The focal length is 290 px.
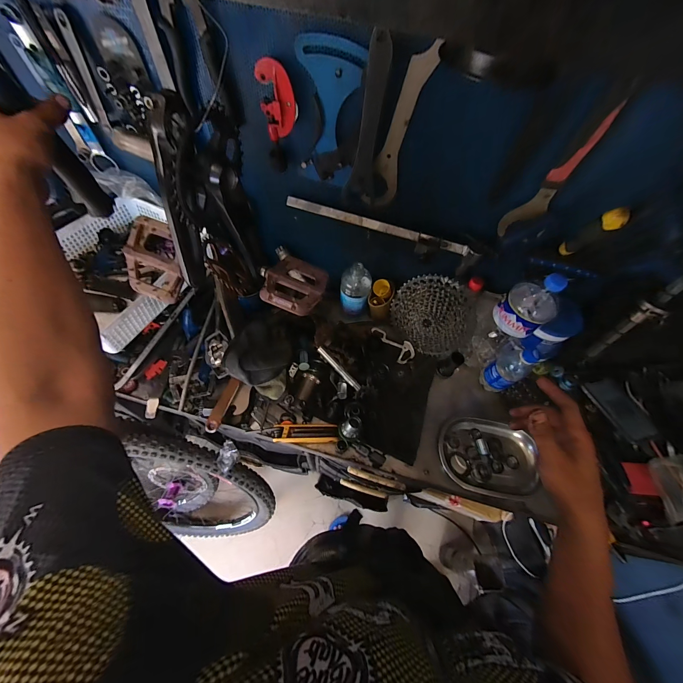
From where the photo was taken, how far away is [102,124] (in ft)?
1.790

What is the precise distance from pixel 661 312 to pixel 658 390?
0.834 feet

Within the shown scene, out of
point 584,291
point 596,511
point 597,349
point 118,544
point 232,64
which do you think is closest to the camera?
point 118,544

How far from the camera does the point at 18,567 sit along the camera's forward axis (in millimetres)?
167

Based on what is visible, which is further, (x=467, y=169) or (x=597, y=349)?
(x=597, y=349)

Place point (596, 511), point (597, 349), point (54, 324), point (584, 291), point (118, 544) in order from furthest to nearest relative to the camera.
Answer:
1. point (597, 349)
2. point (584, 291)
3. point (596, 511)
4. point (54, 324)
5. point (118, 544)

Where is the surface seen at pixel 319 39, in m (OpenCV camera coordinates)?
(-0.029, -0.398, 0.389)

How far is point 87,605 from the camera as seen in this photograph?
0.530ft

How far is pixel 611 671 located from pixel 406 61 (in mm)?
736

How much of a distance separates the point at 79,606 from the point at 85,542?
0.034 meters

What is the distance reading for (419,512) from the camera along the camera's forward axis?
1.274 m

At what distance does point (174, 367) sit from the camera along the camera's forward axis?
0.640 metres

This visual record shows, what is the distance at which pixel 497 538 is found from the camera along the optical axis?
3.343ft

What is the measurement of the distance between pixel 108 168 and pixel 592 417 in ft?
3.922

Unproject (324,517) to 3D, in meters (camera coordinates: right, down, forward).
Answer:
(-0.073, 0.762, 1.274)

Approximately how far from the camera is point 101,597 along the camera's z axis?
167mm

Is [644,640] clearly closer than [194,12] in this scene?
No

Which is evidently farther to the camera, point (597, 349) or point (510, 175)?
point (597, 349)

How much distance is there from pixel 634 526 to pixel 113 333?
1.041m

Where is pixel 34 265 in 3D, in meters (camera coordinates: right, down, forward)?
(-0.284, -0.071, 0.273)

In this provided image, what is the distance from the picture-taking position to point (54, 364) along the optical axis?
0.250m

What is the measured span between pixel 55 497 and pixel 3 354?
132mm

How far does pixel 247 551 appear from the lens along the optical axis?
1.190 metres
